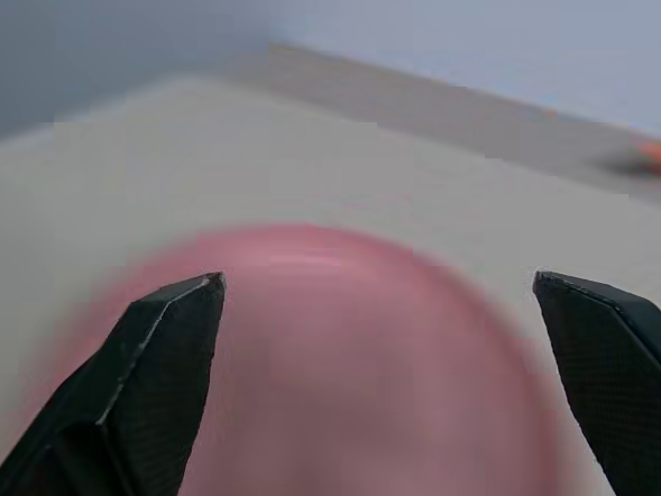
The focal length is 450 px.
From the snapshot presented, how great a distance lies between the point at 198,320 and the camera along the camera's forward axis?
0.286 ft

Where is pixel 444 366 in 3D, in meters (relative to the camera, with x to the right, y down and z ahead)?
(0.051, 0.053, 0.196)

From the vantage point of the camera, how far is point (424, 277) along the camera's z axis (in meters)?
0.24

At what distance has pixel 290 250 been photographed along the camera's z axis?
0.24m

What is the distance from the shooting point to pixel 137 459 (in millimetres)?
62

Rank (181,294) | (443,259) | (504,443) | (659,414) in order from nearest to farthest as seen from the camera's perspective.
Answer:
(659,414), (181,294), (504,443), (443,259)

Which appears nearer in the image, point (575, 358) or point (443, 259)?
point (575, 358)

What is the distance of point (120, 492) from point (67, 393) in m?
0.01

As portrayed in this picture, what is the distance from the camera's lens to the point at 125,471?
0.06 m

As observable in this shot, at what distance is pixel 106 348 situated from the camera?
2.59 inches

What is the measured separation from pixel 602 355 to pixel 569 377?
14mm

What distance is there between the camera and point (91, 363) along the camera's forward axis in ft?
0.21

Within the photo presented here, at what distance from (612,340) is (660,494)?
22 millimetres

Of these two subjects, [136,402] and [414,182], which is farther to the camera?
[414,182]

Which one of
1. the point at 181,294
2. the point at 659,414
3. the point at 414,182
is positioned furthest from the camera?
the point at 414,182

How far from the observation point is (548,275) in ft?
0.31

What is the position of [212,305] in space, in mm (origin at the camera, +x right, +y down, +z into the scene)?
(-25, 12, 96)

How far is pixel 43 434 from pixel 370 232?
0.22 m

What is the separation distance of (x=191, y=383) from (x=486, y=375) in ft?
0.49

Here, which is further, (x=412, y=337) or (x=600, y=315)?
(x=412, y=337)

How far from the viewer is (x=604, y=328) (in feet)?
0.24

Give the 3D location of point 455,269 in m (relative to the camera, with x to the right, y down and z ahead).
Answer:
(0.071, 0.012, 0.250)
